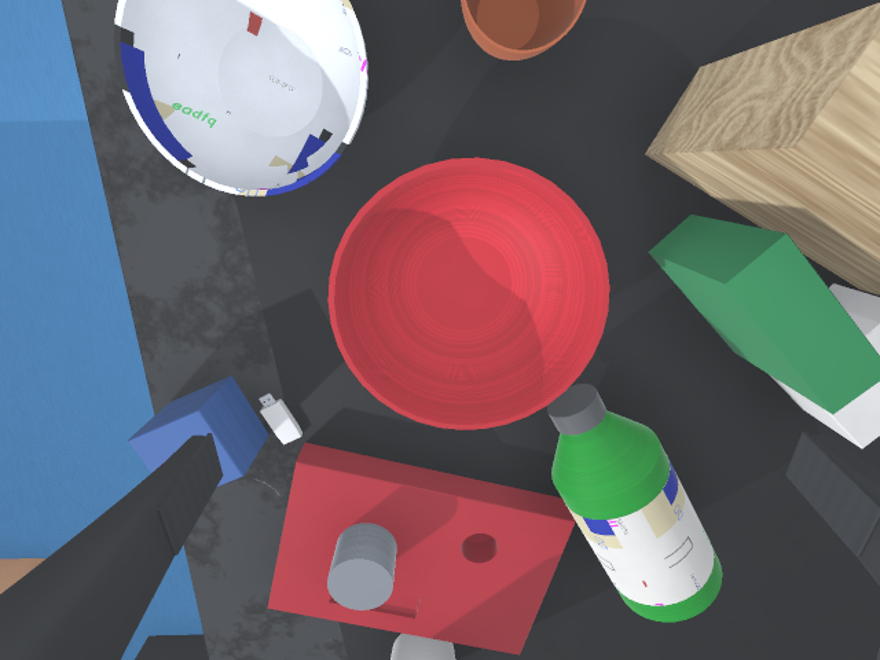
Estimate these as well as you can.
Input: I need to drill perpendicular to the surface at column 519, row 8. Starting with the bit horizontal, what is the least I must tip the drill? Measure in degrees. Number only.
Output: 90
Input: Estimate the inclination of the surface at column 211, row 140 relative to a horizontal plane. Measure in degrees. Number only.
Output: 48
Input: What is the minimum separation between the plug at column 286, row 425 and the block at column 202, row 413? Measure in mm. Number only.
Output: 6
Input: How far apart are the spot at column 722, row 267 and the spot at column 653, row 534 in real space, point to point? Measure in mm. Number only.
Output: 149
